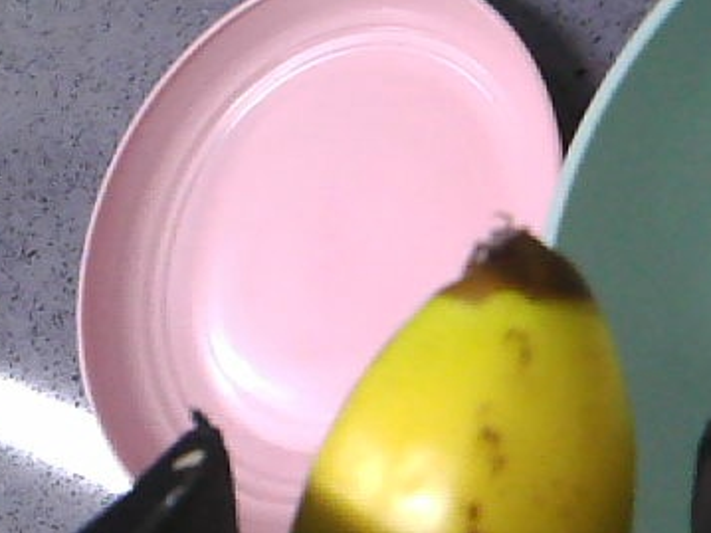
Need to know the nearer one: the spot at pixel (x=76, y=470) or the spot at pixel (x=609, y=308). The spot at pixel (x=609, y=308).
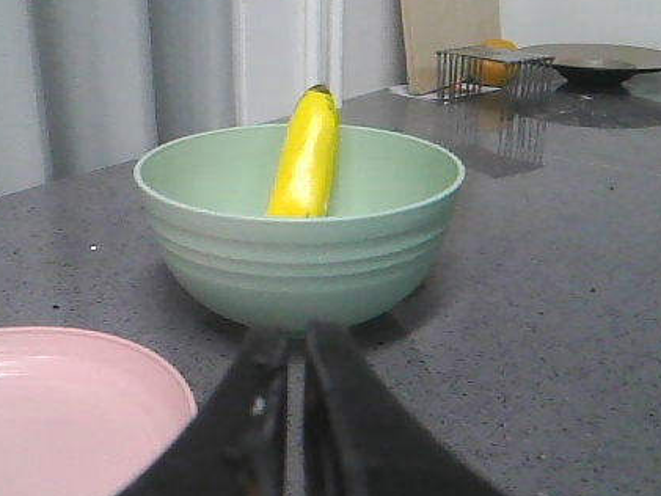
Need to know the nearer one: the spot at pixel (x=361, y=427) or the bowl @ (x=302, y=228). The spot at pixel (x=361, y=427).
